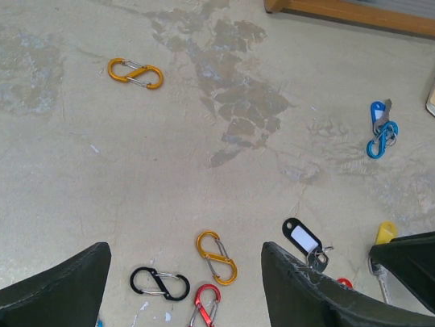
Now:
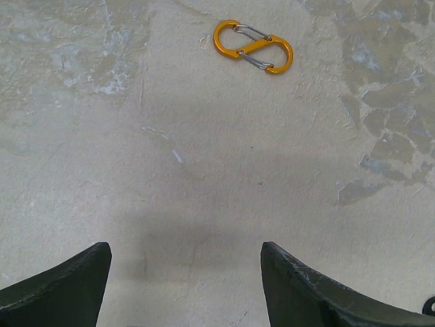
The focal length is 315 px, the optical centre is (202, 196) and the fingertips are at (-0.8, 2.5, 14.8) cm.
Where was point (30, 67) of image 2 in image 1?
out of view
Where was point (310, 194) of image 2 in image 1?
[191, 162]
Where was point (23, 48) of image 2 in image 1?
out of view
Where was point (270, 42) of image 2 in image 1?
[146, 69]
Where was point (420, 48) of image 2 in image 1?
[245, 65]
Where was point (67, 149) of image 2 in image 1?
[12, 153]
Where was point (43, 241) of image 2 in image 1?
[0, 219]
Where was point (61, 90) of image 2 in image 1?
[3, 113]
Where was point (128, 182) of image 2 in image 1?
[61, 170]
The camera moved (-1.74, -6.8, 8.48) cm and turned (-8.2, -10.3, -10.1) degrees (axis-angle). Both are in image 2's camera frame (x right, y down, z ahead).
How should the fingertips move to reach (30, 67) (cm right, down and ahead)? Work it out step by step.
Same point in image 1: out of view, so can't triangulate
Depth ≈ 18.2 cm
Right of the camera ≈ -10.1 cm
Down from the camera ≈ -7.6 cm
Offset = (right, down, depth) − fingertips = (-10.1, -7.6, 18.2) − (-0.8, 2.5, 14.8) = (-9.3, -10.1, 3.4) cm
Would the fingertips close on that exact spot? no
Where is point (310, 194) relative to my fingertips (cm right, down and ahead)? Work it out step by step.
Same point in image 1: (191, 162)
Lens distortion: small
With the camera's turn undone = (191, 162) rotated by (8.2, 10.3, 10.1) degrees = (259, 118)
Disparity in y = 118 − 194 = -76 px
Pixels from centre = 118 − 196 = -78 px
Depth = (focal length × move down − pixels from centre × move ahead) / disparity = (315 × (-6.8) − (-78) × 8.48) / (-76) = (-2142 − (-661.44)) / (-76) = -1480.56 / (-76) = 19.5 cm
Right of the camera = (x − centre x) × depth / focal length = (310 − 202) × 19.5 / 315 = 6.7 cm
Down from the camera = (y − centre y) × depth / focal length = (194 − 196) × 19.5 / 315 = -0.1 cm
Offset = (right, down, depth) − fingertips = (6.7, -0.1, 19.5) − (-0.8, 2.5, 14.8) = (7.5, -2.6, 4.7) cm
Would the fingertips close on that exact spot? no
